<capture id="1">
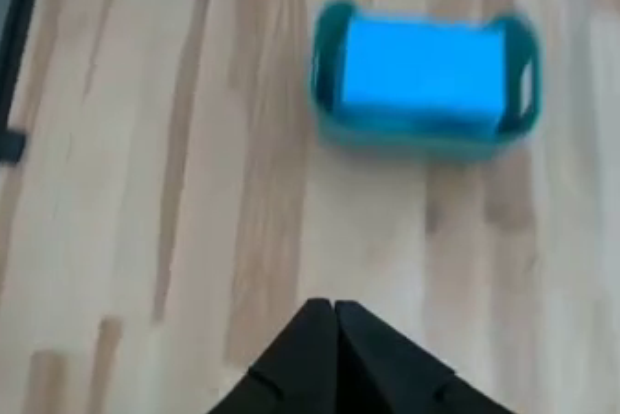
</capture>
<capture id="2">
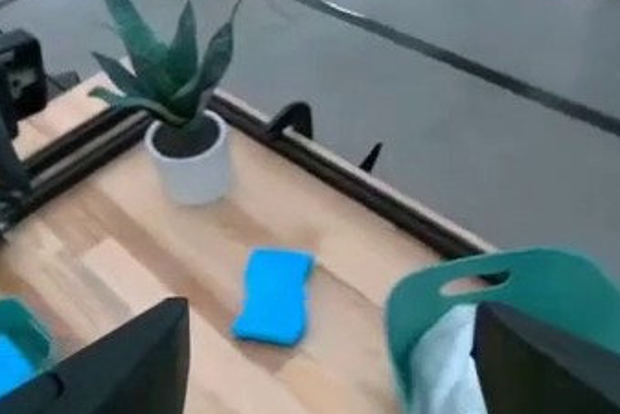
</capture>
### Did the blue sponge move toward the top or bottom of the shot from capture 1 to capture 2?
Bottom

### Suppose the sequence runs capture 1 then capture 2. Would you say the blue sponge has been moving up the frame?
No

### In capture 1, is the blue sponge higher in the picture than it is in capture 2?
Yes

